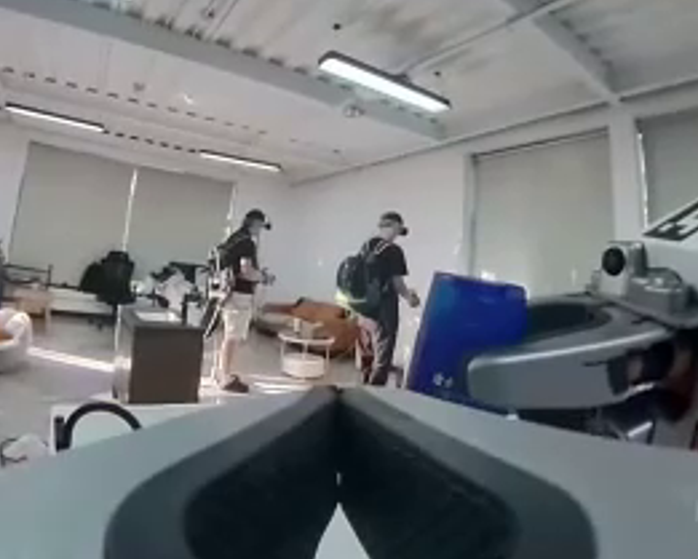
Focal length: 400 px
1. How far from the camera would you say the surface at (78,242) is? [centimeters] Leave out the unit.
479.3
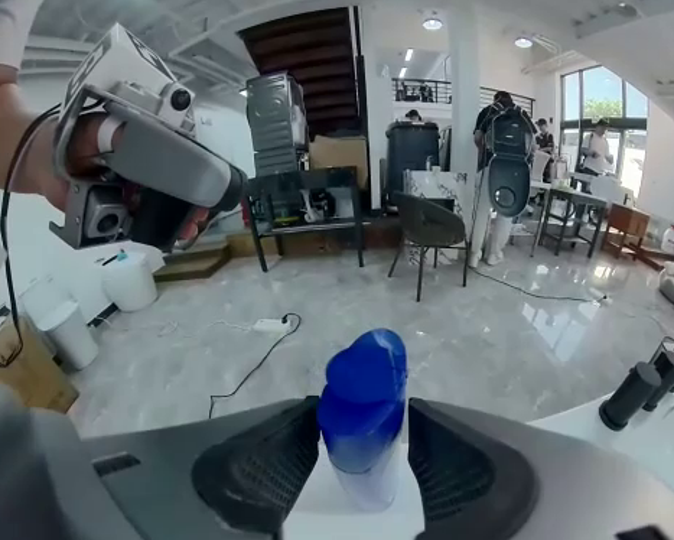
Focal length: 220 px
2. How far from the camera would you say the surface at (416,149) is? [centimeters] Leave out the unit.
217.5
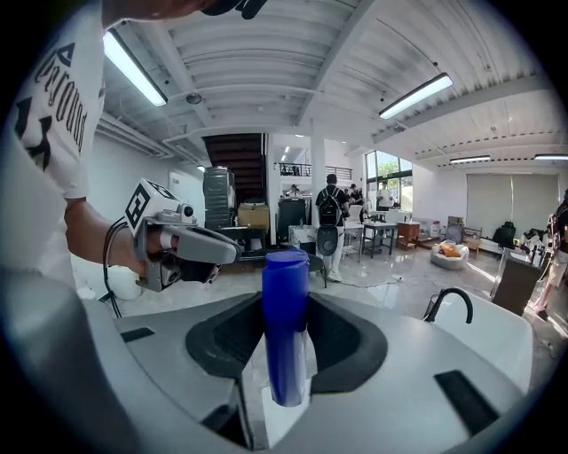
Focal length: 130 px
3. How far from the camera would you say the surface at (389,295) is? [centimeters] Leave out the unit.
149.1
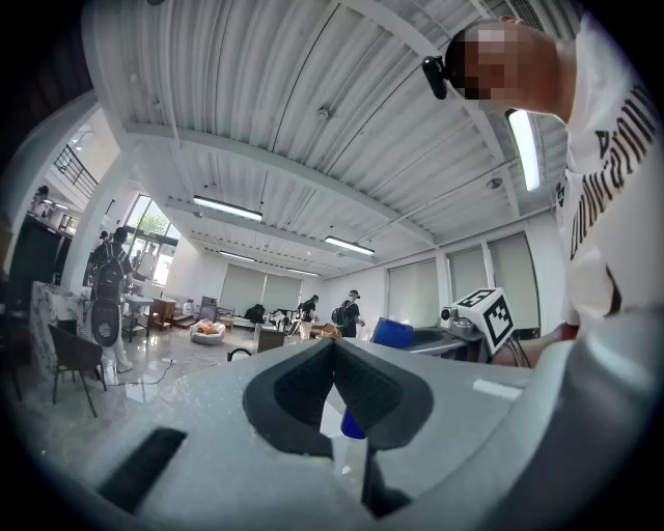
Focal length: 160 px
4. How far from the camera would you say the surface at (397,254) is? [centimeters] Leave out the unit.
415.5
